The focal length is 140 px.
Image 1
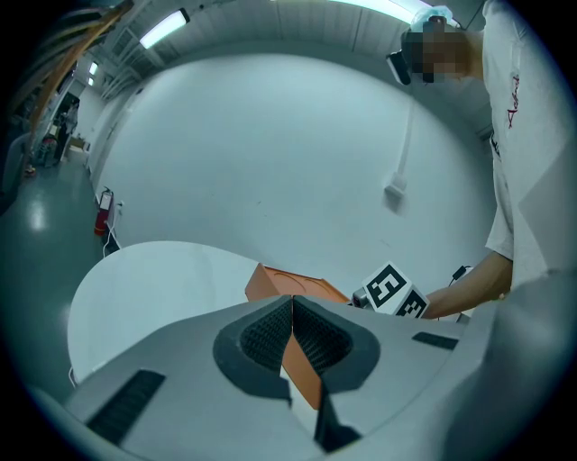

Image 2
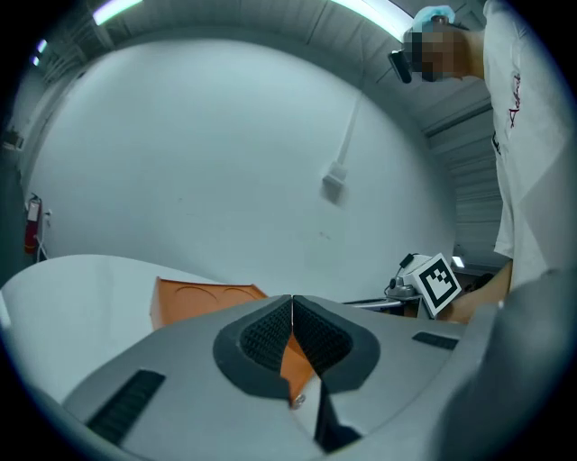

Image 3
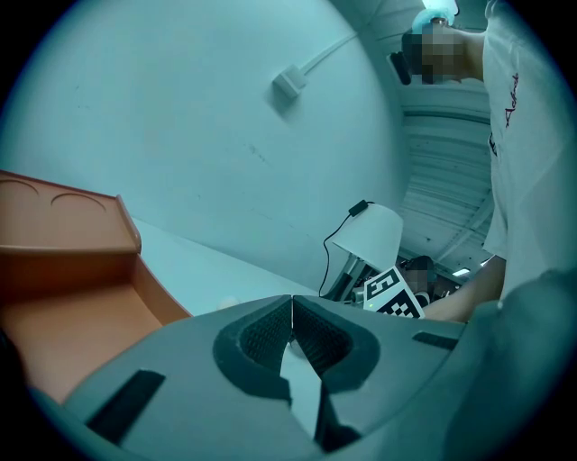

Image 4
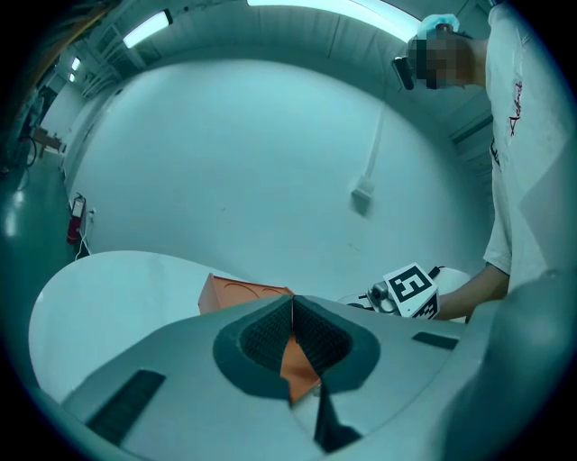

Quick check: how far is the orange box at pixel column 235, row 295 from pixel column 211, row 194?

approximately 48.8 cm

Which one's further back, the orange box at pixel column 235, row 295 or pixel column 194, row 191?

pixel column 194, row 191

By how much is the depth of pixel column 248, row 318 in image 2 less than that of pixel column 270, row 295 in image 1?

16.4 cm

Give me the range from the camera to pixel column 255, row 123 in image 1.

approximately 61.4 cm

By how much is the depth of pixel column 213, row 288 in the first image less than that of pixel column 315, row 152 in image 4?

35.7 cm

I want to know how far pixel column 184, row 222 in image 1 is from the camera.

approximately 62.3 cm

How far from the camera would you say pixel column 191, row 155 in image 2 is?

approximately 42.9 cm

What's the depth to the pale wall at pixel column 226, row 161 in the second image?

approximately 46.7 cm

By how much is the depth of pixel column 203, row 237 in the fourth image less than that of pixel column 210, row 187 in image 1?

8.2 cm

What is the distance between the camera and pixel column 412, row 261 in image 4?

approximately 59.1 cm

